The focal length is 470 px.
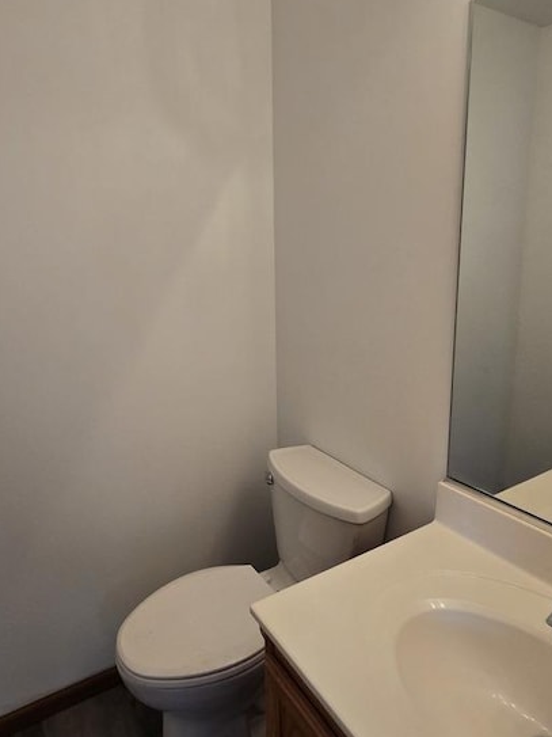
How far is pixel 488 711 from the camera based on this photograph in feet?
2.69

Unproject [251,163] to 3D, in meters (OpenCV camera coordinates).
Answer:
(-0.09, -0.70, 1.57)

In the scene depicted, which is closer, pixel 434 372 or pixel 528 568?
pixel 528 568

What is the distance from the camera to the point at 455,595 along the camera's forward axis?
0.92 meters

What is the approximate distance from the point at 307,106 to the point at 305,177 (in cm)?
21

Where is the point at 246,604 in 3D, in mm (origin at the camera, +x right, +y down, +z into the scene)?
(-91, 680, 1400)

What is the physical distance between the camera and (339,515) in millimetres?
1273

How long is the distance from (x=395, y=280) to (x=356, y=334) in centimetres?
22

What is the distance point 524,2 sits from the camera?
871 millimetres

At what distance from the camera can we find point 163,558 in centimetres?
169

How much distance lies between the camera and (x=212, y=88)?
56.8 inches

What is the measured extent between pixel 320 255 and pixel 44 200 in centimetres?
82

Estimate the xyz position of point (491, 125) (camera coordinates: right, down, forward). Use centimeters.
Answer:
(45, -51, 97)

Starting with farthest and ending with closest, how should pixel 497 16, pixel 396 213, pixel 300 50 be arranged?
pixel 300 50 → pixel 396 213 → pixel 497 16

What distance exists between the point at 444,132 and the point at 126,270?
3.10 feet

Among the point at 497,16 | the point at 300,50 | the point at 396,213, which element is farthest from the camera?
the point at 300,50

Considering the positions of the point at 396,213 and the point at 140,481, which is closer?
the point at 396,213

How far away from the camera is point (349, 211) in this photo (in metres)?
1.31

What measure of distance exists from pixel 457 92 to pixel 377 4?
0.36 metres

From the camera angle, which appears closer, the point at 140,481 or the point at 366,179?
the point at 366,179

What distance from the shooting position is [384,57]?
1130 millimetres

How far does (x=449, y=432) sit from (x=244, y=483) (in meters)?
0.92

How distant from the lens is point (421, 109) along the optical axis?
3.52 feet
